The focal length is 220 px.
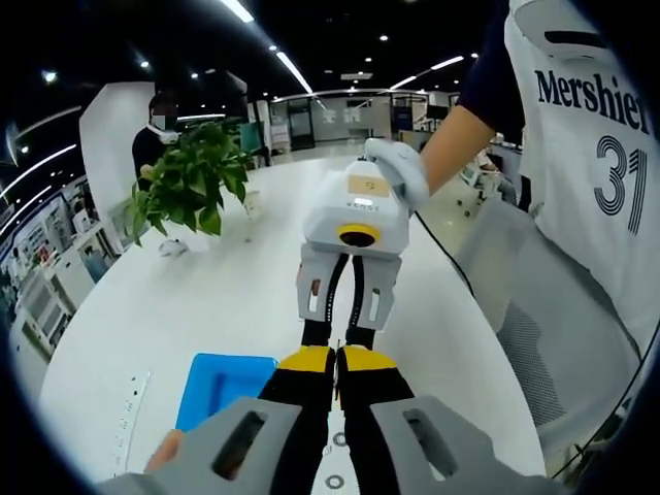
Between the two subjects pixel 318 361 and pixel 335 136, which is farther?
pixel 335 136

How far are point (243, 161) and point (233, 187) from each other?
2.93 inches

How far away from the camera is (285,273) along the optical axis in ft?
1.45

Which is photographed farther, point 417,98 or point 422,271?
point 417,98

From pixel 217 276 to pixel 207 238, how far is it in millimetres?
174

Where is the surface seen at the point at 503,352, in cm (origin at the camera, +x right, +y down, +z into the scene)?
(24.8, 15.0, 22.6)

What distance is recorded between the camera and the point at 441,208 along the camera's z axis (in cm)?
251.2

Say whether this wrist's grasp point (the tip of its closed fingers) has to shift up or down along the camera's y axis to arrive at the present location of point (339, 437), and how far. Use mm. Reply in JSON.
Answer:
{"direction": "down", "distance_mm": 150}

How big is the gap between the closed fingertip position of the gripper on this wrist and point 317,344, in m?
0.05

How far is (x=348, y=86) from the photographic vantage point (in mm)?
5065

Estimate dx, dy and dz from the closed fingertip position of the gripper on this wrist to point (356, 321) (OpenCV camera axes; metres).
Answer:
(0.013, -0.003, 0.051)

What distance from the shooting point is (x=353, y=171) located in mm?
135

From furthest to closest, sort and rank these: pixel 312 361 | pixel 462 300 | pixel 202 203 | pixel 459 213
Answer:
1. pixel 459 213
2. pixel 202 203
3. pixel 462 300
4. pixel 312 361

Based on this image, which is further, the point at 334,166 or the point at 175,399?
the point at 334,166

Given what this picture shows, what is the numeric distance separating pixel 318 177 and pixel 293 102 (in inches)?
237.56

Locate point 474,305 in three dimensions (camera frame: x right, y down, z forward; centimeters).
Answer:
(23.8, 9.4, 31.2)

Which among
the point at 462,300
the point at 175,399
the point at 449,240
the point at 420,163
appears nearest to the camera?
the point at 420,163

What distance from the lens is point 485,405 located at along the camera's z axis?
0.17 meters

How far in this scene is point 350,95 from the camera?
528.7cm

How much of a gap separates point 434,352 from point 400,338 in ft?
0.18

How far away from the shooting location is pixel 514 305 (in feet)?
0.88

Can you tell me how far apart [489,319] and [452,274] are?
118mm

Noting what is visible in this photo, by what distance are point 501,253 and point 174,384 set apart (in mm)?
588

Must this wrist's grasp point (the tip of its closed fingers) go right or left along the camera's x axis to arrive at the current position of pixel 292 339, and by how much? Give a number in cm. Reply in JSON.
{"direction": "left", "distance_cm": 6.8}

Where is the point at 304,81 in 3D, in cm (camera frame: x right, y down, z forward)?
(-82.5, -453.5, 458.2)

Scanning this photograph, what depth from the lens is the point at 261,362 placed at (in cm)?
22.0

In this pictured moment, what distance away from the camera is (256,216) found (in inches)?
27.97
